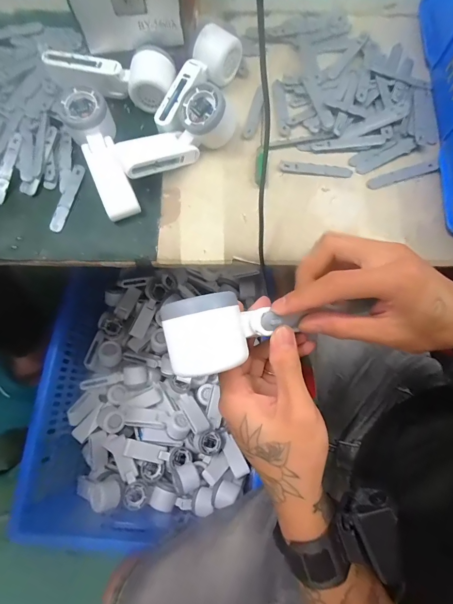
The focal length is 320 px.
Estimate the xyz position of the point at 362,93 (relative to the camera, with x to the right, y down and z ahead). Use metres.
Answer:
(0.181, -0.277, 0.428)

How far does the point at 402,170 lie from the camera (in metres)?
0.41

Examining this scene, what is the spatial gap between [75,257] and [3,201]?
0.12 meters

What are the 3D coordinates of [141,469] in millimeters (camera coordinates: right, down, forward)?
(-201, 395, 758)

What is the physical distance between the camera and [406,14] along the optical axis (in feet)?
1.59

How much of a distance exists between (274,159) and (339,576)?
1.408ft

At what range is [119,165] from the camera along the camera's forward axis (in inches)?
14.93

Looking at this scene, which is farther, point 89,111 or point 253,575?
point 253,575

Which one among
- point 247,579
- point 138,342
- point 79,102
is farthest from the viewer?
point 138,342

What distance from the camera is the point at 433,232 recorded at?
39.2cm

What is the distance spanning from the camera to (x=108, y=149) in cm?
37.9

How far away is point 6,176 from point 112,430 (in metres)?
0.60

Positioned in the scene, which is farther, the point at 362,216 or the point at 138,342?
the point at 138,342

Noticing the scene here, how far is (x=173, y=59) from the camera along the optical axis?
0.42m

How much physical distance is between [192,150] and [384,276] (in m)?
0.29

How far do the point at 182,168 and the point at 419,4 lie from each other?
1.468 ft

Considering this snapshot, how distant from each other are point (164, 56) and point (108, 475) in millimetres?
852

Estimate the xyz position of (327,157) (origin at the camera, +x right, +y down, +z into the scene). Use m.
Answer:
(0.131, -0.188, 0.419)

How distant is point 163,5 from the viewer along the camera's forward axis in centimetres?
37.1

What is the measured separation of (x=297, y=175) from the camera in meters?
0.41

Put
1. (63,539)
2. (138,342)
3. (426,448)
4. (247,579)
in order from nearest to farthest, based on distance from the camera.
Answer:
(426,448) < (247,579) < (63,539) < (138,342)

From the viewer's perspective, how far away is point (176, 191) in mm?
411

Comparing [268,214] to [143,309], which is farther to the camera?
[143,309]
